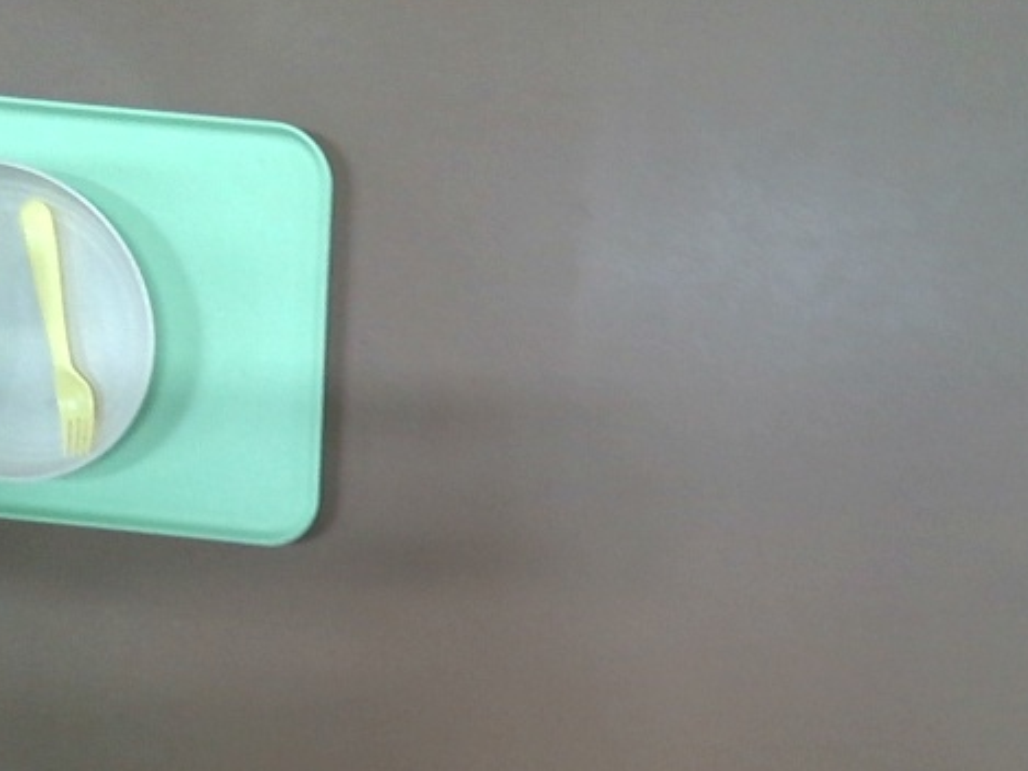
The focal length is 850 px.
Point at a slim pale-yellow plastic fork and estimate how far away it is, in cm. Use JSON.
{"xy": [38, 220], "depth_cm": 52.9}
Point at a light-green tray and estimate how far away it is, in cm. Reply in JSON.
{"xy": [218, 204], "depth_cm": 52.9}
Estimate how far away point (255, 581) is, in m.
0.58
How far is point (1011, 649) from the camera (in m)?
0.57
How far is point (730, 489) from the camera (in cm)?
55.5
